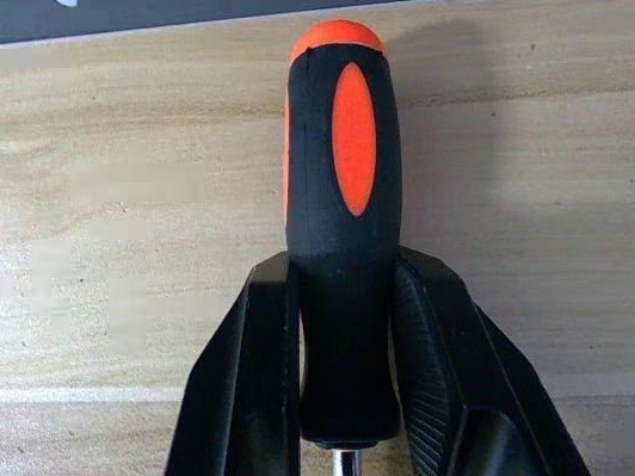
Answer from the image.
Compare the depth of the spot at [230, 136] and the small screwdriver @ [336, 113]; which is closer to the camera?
the small screwdriver @ [336, 113]
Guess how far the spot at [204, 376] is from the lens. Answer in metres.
approximately 0.066 m
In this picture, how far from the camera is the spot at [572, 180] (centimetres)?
approximately 11.5 cm
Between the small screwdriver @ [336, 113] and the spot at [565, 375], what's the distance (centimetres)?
approximately 7.6 cm
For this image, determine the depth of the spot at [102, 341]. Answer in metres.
approximately 0.118 m
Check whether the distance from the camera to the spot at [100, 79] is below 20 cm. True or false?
true
